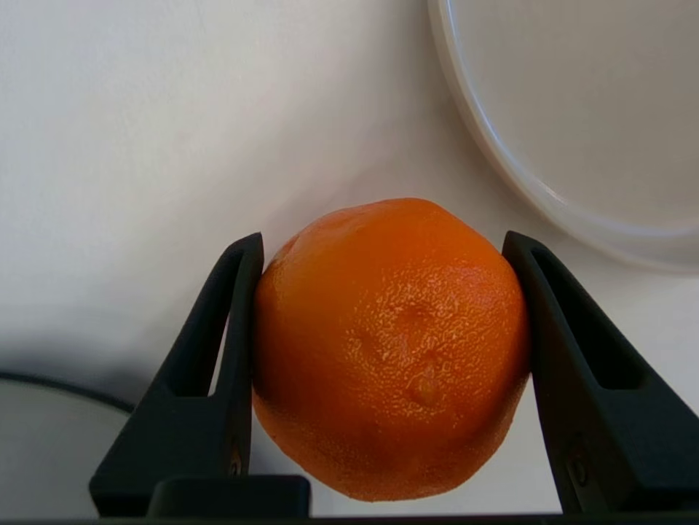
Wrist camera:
I want to know how far pixel (697, 396) is from the camera. (in mm) Answer in a sentence. Answer: The distance between the camera and pixel (697, 396) comes out to 216 millimeters.
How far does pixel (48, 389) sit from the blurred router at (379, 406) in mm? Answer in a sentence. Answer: The camera can't see the blurred router from here.
From this vantage point, how far off is pixel (617, 166) in mm? Answer in a sentence. Answer: The camera sees pixel (617, 166) at a depth of 172 millimeters.
Where in the image do you see the bare white tabletop, and how far from the camera (in mm)? Answer: (62, 146), 152 millimeters
